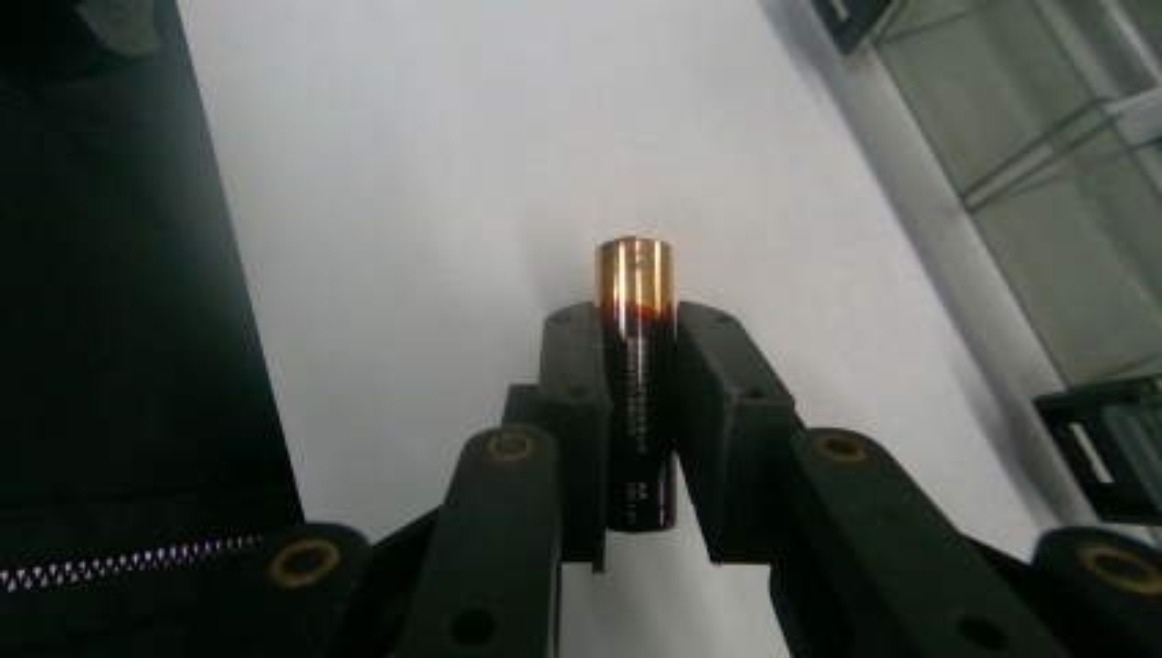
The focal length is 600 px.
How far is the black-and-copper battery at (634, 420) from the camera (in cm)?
9.2
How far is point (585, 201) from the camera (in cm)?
14.6
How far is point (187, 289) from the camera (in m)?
0.159
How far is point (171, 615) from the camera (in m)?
0.132
